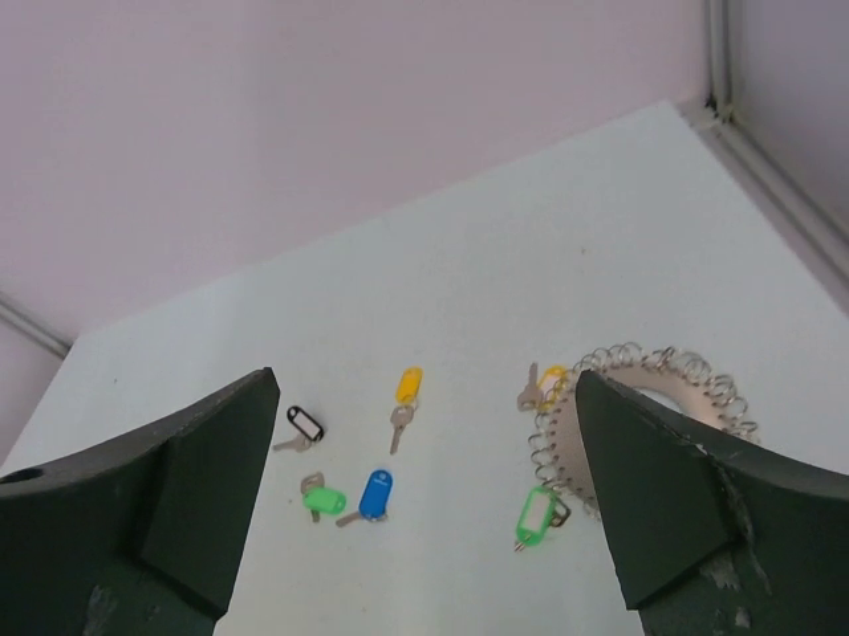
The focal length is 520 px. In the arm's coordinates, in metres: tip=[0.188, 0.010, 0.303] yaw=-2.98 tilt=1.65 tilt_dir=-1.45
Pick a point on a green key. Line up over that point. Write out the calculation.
Green key: pixel (323, 500)
Where the gripper would land: (615, 628)
Gap right in the picture ≈ -0.245 m
Gap up in the picture ≈ 0.134 m
Picture right, in the arm's axes = (cos(yaw), sin(yaw)) = (cos(-2.98), sin(-2.98)) = (-0.987, -0.161)
Picture up, in the arm's axes = (-sin(yaw), cos(yaw)) = (0.161, -0.987)
Move = gap right × picture right + gap up × picture up = -0.245 × (-0.987, -0.161) + 0.134 × (0.161, -0.987) = (0.263, -0.093) m
Target = tip + move = (0.188, 0.010) + (0.263, -0.093) = (0.451, -0.083) m
Distance to move = √(0.263² + (-0.093)²) = 0.279 m
Lined up to begin with (within 0.02 m)? 0.279 ≥ 0.02, so no
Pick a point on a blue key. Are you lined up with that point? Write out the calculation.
Blue key: pixel (376, 496)
Where the gripper would land: (615, 628)
Gap right in the picture ≈ -0.182 m
Gap up in the picture ≈ 0.123 m
Picture right, in the arm's axes = (cos(yaw), sin(yaw)) = (cos(-2.98), sin(-2.98)) = (-0.987, -0.161)
Picture up, in the arm's axes = (-sin(yaw), cos(yaw)) = (0.161, -0.987)
Move = gap right × picture right + gap up × picture up = -0.182 × (-0.987, -0.161) + 0.123 × (0.161, -0.987) = (0.199, -0.092) m
Target = tip + move = (0.188, 0.010) + (0.199, -0.092) = (0.387, -0.082) m
Distance to move = √(0.199² + (-0.092)²) = 0.219 m
Lined up (within 0.02 m)? 0.219 ≥ 0.02, so no
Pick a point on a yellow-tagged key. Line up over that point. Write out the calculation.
Yellow-tagged key: pixel (407, 387)
Where the gripper would land: (615, 628)
Gap right in the picture ≈ -0.155 m
Gap up in the picture ≈ 0.238 m
Picture right, in the arm's axes = (cos(yaw), sin(yaw)) = (cos(-2.98), sin(-2.98)) = (-0.987, -0.161)
Picture up, in the arm's axes = (-sin(yaw), cos(yaw)) = (0.161, -0.987)
Move = gap right × picture right + gap up × picture up = -0.155 × (-0.987, -0.161) + 0.238 × (0.161, -0.987) = (0.191, -0.210) m
Target = tip + move = (0.188, 0.010) + (0.191, -0.210) = (0.379, -0.200) m
Distance to move = √(0.191² + (-0.210)²) = 0.284 m
Lined up to begin with (within 0.02 m)? 0.284 ≥ 0.02, so no
